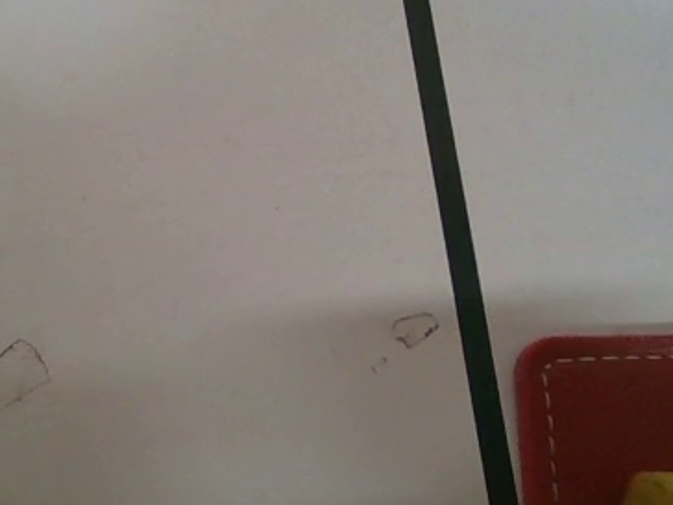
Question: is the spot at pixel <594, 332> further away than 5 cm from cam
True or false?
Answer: true

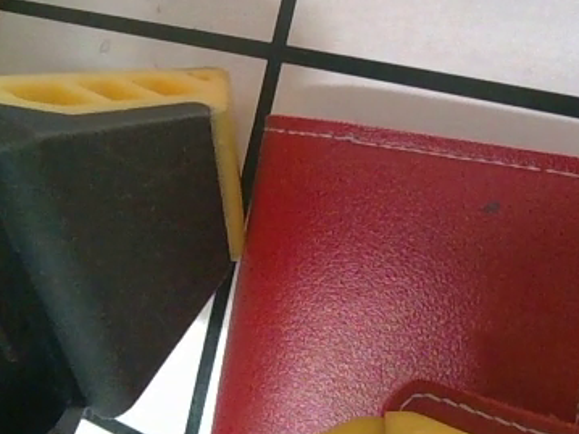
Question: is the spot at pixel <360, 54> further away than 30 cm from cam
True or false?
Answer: false

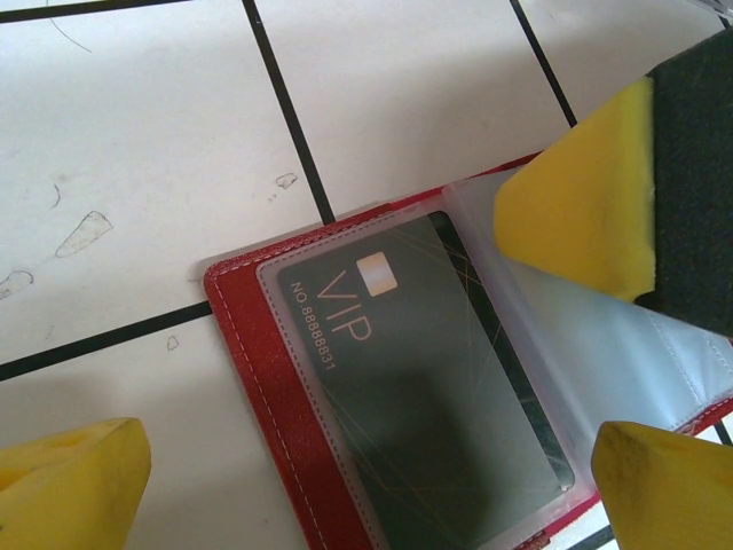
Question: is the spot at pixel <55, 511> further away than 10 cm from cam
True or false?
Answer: false

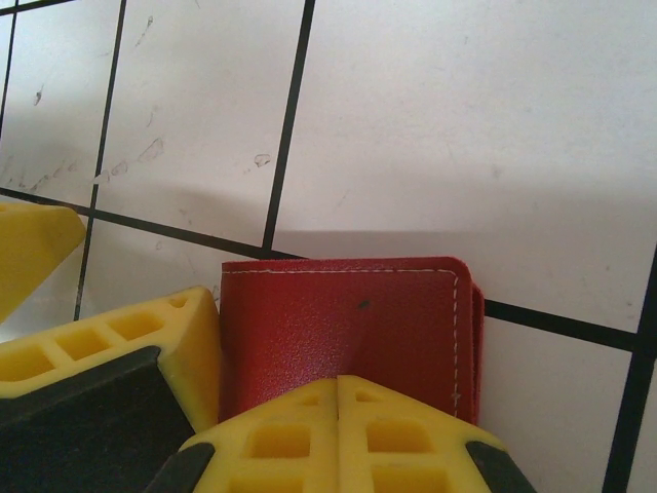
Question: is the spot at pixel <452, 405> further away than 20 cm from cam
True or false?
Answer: false

